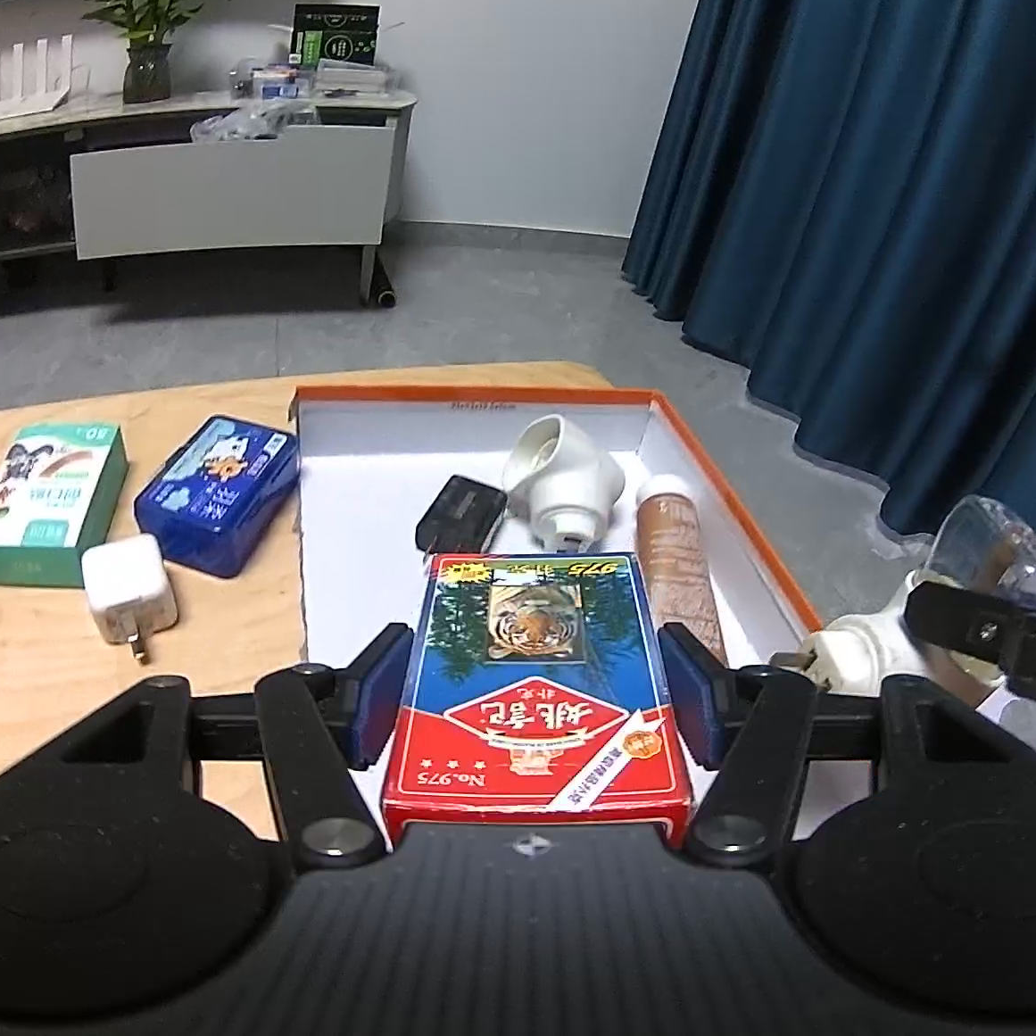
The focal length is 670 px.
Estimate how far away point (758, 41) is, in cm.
122.1
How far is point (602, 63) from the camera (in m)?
1.506
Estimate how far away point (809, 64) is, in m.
1.114
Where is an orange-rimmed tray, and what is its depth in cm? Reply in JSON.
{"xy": [364, 516], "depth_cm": 36.2}
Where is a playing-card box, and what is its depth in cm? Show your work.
Position in the image: (535, 680)
Edge pixels: (406, 694), (668, 692)
Size in the image = √((668 - 406)² + (694 - 692)²) = 262 px
Physical size ≈ 4.9 cm
Distance from the camera = focal length × physical size / size in the image = 670 × 4.9 / 262 = 12.5 cm
